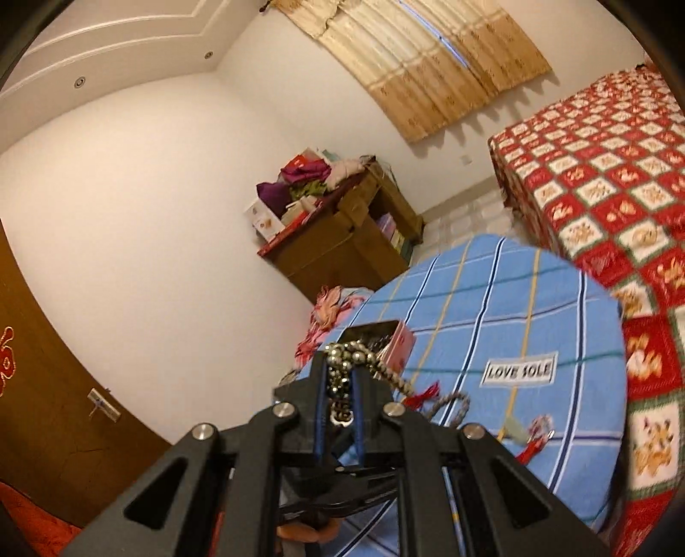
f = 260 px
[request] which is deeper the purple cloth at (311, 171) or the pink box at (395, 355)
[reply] purple cloth
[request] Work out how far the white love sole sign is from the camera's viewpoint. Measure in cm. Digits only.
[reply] 21.2
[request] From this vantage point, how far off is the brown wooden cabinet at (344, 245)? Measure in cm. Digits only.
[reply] 138.7
